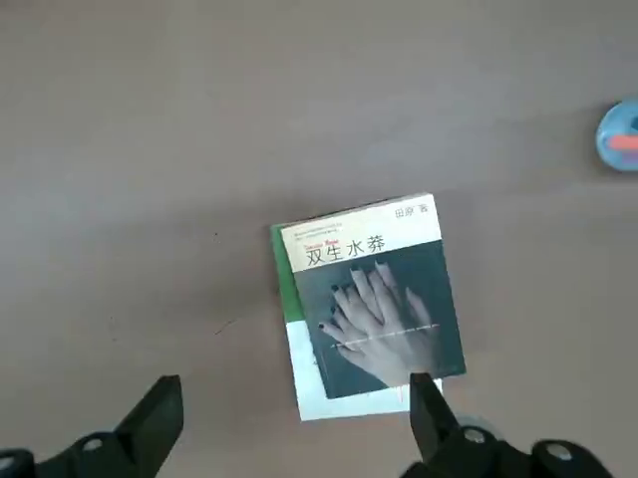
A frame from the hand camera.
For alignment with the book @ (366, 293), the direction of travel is right.
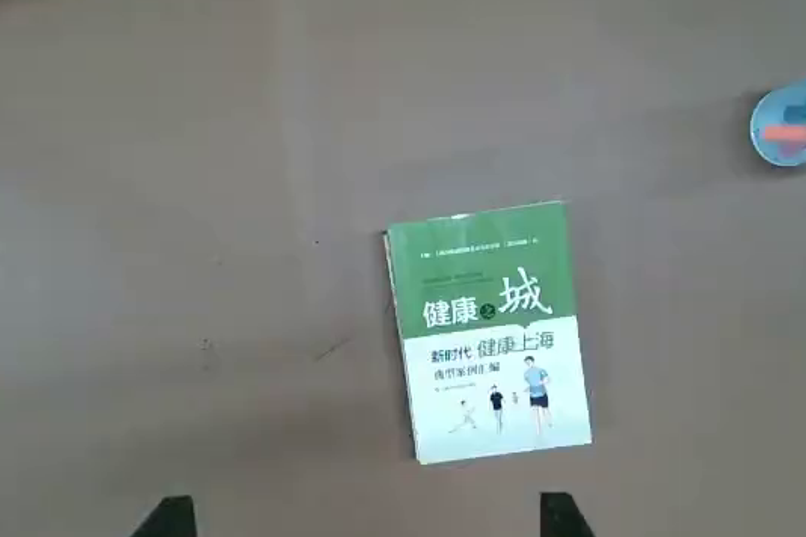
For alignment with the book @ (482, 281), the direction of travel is right.
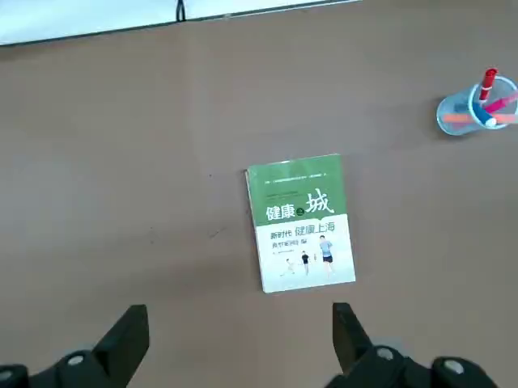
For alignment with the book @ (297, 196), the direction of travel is right.
